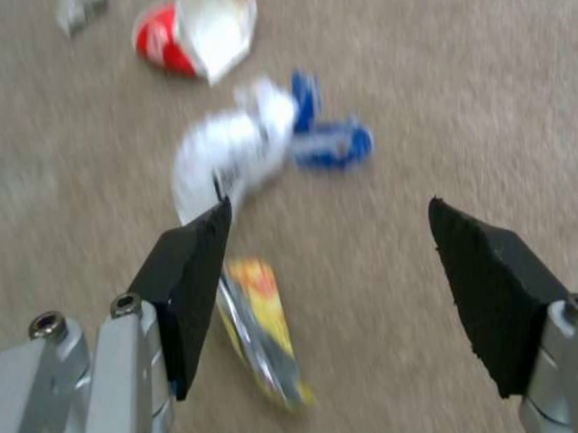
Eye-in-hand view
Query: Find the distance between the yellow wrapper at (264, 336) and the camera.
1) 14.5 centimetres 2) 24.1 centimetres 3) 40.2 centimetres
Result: 2
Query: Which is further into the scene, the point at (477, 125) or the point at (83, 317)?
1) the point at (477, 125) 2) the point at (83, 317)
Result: 1
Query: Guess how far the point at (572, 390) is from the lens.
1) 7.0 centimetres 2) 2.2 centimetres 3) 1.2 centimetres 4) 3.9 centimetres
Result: 1
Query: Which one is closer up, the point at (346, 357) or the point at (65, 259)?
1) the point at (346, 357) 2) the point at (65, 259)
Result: 1
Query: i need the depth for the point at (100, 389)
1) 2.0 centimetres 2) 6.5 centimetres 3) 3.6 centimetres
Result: 2
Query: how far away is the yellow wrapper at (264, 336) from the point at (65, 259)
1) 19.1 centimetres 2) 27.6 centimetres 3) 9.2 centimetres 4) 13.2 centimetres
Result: 1
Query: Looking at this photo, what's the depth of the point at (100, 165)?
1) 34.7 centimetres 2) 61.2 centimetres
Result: 1
